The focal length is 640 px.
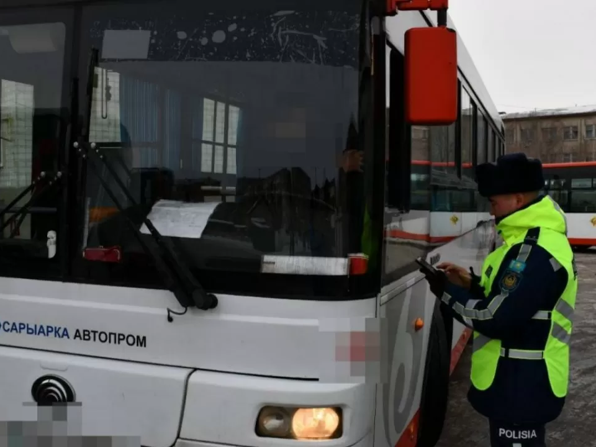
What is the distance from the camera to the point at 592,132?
52627mm

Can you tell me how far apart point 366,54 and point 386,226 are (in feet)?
2.32

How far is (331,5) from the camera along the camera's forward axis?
2.50m

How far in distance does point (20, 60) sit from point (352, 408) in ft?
6.76

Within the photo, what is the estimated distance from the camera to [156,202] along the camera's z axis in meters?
2.64

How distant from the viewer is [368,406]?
2530 mm

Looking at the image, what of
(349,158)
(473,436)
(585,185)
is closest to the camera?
(349,158)

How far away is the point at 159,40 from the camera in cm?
266

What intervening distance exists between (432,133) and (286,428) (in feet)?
6.64

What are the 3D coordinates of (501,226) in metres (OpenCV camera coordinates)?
(0.88, 0.01, 2.75)

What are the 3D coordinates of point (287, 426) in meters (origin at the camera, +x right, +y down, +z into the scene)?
(-0.04, 0.77, 2.43)

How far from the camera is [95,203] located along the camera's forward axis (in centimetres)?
271

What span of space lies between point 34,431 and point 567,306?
2.29 meters

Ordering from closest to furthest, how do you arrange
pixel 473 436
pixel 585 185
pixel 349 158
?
1. pixel 349 158
2. pixel 473 436
3. pixel 585 185

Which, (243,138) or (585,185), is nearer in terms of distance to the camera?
(243,138)

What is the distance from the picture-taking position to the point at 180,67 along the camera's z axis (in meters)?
2.65

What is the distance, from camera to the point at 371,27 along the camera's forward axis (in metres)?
2.50

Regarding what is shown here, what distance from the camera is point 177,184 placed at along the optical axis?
2.64 metres

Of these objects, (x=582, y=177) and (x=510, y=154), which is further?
(x=582, y=177)

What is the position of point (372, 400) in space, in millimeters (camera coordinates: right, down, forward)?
(299, 715, 2565)

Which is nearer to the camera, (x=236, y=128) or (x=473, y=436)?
(x=236, y=128)

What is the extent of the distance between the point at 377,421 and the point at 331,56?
1515 millimetres

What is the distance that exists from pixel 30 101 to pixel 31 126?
0.11 meters
